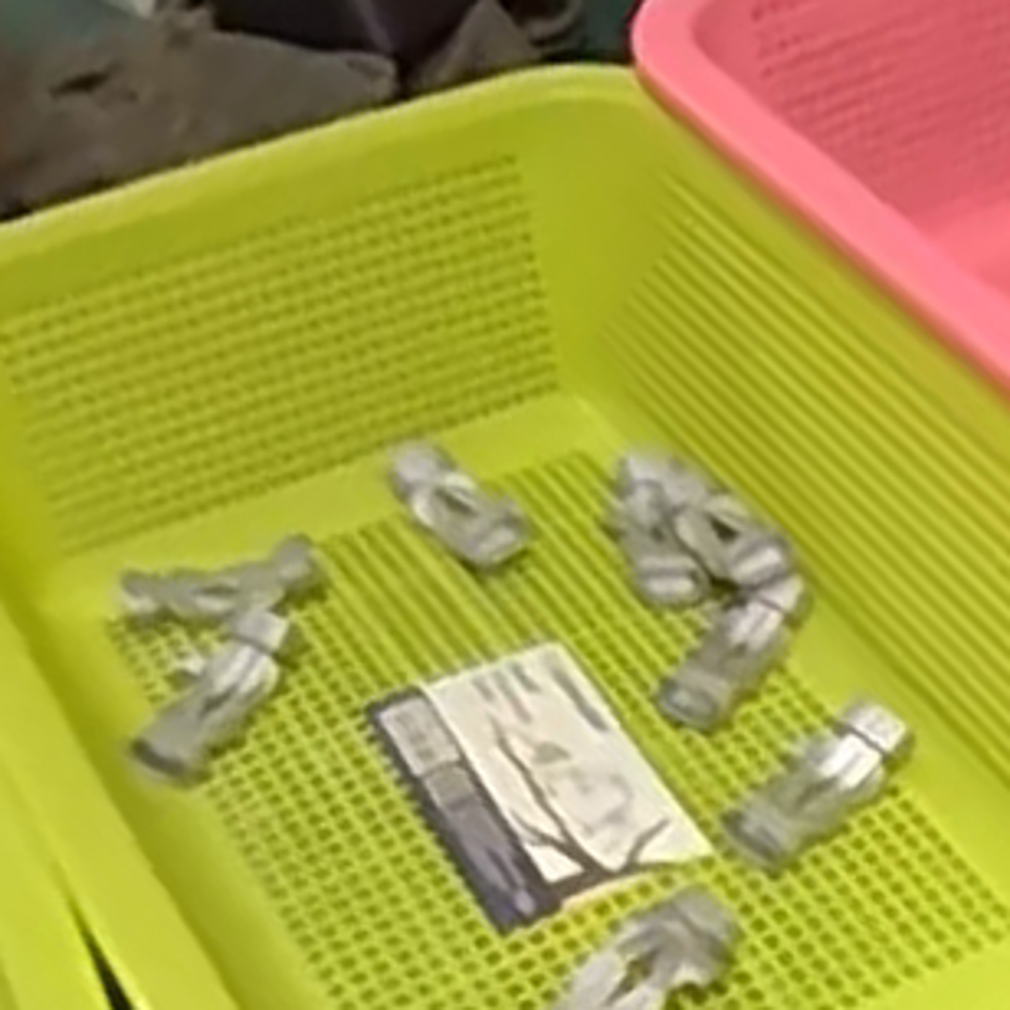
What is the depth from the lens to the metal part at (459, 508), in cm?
50.7
